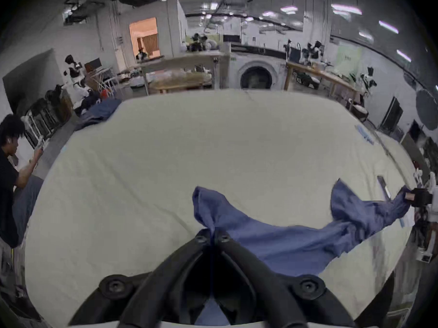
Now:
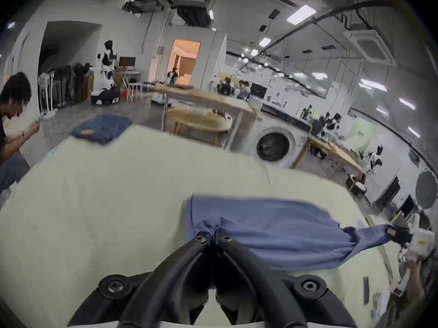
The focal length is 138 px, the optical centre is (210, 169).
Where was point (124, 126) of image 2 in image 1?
[117, 104]
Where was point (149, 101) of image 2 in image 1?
[129, 88]
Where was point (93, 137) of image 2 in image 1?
[94, 120]
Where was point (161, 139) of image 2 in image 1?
[150, 99]
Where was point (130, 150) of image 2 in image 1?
[128, 114]
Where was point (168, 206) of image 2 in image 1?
[168, 131]
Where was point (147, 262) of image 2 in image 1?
[160, 167]
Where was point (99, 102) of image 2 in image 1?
[84, 110]
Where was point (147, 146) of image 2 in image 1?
[140, 107]
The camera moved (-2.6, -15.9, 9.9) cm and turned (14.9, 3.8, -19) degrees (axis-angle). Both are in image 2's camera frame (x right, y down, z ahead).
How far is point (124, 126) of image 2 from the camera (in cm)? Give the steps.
In image 1: (117, 104)
Lens distortion: too large to triangulate
Depth by eye ≈ 58.9 cm
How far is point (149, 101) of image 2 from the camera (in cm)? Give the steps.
In image 1: (129, 88)
Lens distortion: too large to triangulate
Depth by eye ≈ 320.3 cm
